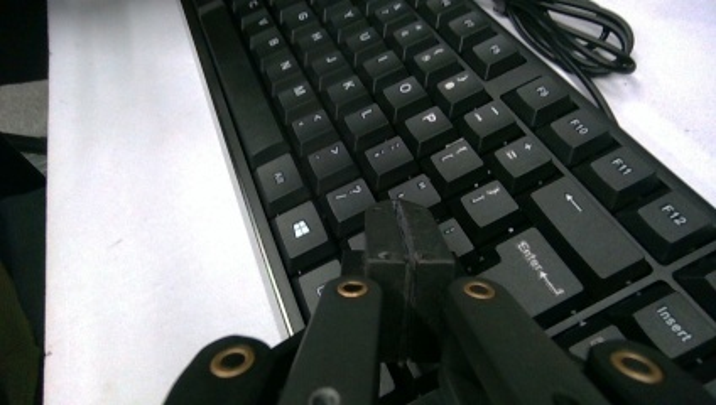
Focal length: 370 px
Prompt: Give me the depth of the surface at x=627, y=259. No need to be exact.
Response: 4in

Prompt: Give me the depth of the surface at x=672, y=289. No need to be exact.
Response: 4in

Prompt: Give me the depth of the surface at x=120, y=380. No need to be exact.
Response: 5in

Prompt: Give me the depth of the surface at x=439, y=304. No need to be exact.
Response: 3in

